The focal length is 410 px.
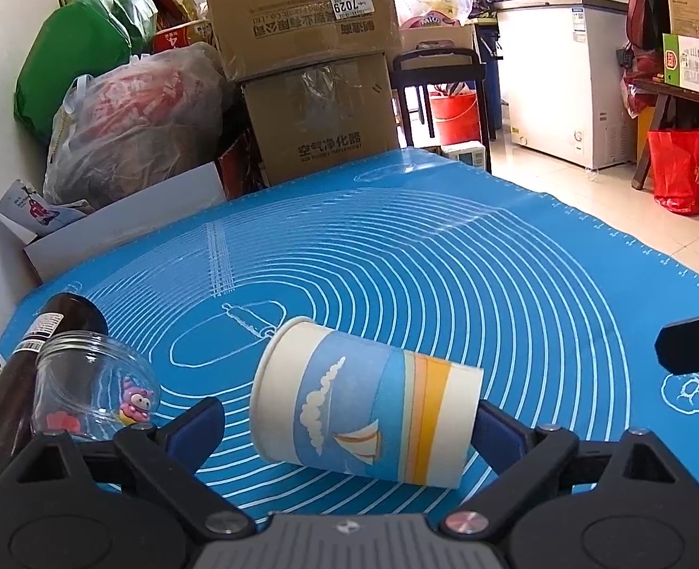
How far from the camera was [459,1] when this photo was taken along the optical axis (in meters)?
0.657

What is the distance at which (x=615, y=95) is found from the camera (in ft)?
4.591

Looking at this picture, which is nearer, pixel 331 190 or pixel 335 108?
pixel 331 190

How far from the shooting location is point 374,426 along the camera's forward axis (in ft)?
0.439

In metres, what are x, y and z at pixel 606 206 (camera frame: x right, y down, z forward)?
(0.951, -0.300, 1.283)

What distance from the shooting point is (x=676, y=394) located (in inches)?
6.31

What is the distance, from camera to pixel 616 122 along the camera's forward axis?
57.70 inches

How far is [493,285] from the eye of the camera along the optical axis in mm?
279

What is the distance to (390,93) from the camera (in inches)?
25.12

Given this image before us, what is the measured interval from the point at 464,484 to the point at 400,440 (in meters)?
0.054

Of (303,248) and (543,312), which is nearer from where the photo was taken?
(543,312)

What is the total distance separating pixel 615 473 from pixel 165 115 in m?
0.684

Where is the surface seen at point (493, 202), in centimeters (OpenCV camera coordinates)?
(14.8, -8.5, 39.7)

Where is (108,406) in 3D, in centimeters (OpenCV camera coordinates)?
(-12.1, 5.9, 17.3)

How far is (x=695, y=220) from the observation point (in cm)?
108.0

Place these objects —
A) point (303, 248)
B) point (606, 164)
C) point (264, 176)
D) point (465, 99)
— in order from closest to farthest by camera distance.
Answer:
point (303, 248) < point (264, 176) < point (606, 164) < point (465, 99)

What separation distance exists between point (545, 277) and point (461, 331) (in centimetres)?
8.5

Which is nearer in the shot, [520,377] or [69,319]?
[520,377]

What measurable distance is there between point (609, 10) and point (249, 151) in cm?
167.0

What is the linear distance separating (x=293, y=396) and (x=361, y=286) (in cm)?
18.1

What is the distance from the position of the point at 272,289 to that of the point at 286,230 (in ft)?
0.395

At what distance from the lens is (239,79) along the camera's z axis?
0.498 metres

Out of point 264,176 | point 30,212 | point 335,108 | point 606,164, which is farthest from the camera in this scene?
point 606,164
